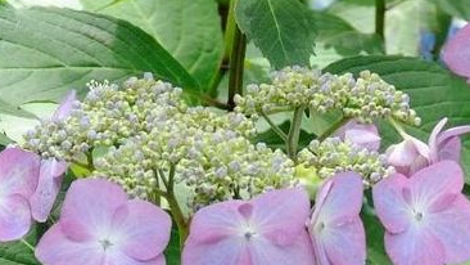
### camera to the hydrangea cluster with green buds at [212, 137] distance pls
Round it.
62 centimetres

